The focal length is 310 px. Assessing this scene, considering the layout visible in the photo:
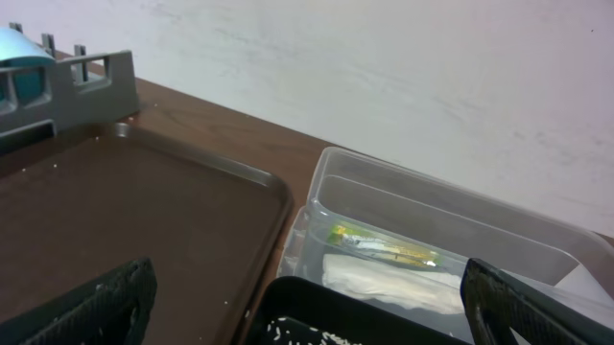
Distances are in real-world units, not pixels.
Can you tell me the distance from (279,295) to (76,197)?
238 mm

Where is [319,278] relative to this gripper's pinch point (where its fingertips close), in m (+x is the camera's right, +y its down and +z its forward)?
(0.015, 0.067, 0.201)

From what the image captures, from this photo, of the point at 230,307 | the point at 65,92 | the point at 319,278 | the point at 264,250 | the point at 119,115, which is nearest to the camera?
the point at 230,307

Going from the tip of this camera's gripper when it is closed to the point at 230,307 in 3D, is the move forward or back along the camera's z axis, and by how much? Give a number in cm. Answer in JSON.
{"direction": "forward", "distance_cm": 17.0}

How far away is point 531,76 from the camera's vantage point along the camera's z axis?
50.4 centimetres

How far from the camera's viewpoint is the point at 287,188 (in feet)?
1.399

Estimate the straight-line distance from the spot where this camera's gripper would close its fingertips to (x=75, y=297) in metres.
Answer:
0.057

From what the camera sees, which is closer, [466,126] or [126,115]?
[126,115]

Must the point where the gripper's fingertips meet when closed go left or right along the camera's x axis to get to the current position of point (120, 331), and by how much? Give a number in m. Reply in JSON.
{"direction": "left", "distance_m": 0.049}

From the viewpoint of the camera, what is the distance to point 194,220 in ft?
1.117

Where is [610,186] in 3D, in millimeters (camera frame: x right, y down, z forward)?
(551, 28, 555)

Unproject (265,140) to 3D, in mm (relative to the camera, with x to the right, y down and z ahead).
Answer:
(-69, -55, 557)

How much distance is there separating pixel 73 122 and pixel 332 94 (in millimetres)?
406

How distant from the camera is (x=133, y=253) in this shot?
0.284 m

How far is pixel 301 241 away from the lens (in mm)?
352

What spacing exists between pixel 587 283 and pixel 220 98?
623 millimetres

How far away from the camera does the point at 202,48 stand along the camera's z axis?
595mm

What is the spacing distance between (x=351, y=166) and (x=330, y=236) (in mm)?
82

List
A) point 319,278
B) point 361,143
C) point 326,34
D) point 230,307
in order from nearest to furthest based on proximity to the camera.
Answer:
point 230,307 < point 319,278 < point 326,34 < point 361,143

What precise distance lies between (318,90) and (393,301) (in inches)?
15.96

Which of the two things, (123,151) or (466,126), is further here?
(466,126)

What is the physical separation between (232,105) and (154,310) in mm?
460

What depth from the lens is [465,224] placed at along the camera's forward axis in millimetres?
364

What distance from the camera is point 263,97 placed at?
61.3 centimetres

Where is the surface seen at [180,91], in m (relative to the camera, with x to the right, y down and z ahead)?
(-0.255, -0.165, 0.642)

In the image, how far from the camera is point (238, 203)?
1.263ft
